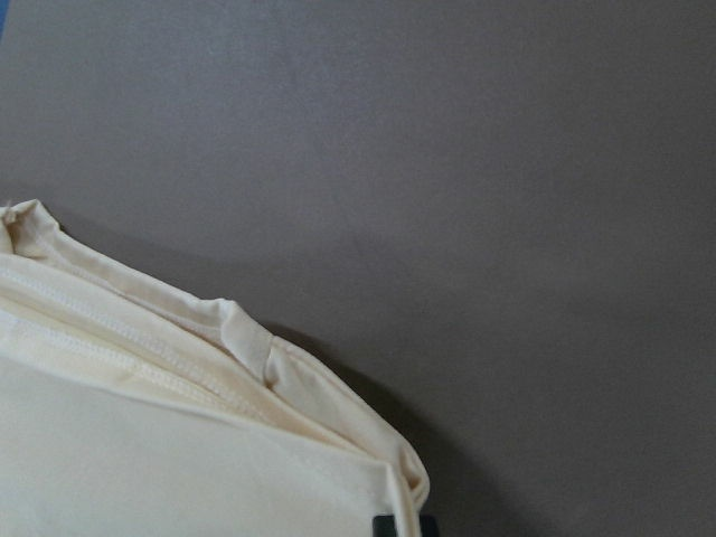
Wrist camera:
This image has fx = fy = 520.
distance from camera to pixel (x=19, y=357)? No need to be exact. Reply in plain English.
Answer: Depth: 245 mm.
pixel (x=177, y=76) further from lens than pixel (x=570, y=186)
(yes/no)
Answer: yes
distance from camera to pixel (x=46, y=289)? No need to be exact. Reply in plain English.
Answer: 244 mm from the camera.
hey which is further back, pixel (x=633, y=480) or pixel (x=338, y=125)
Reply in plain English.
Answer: Pixel (x=338, y=125) is farther.
